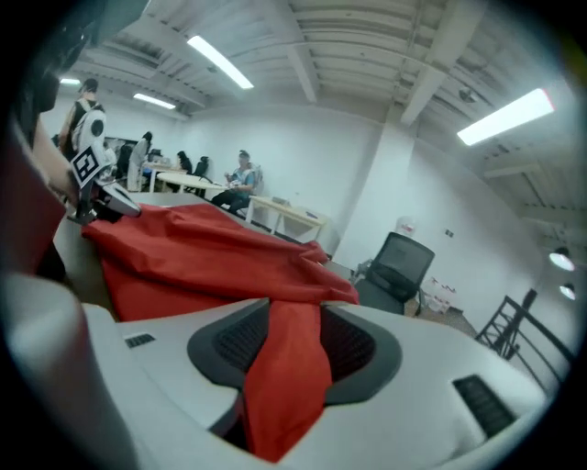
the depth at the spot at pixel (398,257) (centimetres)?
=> About 112.6 cm from the camera.
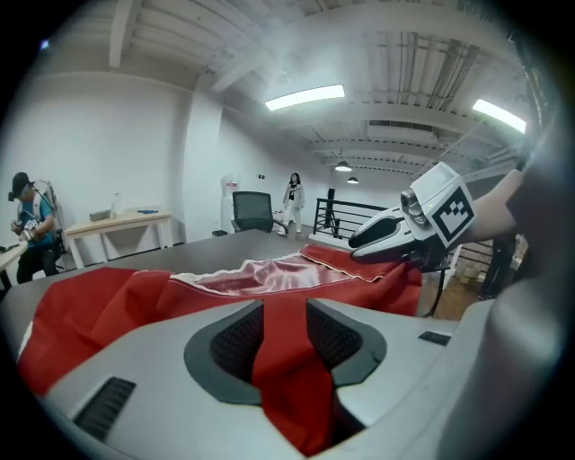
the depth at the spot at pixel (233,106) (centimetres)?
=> About 201.7 cm from the camera.
